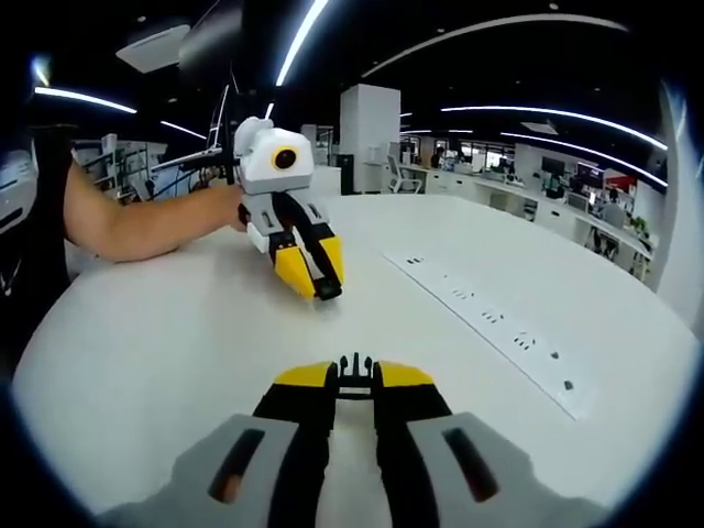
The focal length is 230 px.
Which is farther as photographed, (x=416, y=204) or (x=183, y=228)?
(x=416, y=204)

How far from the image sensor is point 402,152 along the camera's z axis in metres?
3.707

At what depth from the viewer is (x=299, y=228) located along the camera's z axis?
0.805 ft

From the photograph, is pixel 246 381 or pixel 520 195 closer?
pixel 246 381

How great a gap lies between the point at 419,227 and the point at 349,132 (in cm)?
492.9

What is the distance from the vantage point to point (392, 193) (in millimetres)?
3279

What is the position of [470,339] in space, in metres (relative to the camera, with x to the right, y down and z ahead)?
(0.095, 0.061, 0.161)

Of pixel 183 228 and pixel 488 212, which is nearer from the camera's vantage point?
pixel 183 228

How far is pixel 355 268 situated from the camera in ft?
0.883

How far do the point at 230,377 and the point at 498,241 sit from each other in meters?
0.457

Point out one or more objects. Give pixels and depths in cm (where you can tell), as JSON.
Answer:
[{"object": "forearm", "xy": [143, 226]}, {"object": "power strip", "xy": [495, 330], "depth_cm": 16.8}, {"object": "tabletop", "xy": [165, 352], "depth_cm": 13.2}]

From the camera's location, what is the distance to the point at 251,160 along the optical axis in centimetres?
20.8

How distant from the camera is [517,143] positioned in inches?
153.09

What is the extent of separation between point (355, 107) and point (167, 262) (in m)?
4.969

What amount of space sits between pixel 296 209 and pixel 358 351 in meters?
0.161

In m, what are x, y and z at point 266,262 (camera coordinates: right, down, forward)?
(-0.107, 0.000, 0.282)

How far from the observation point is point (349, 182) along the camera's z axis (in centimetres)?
462.9

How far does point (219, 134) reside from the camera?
0.634m
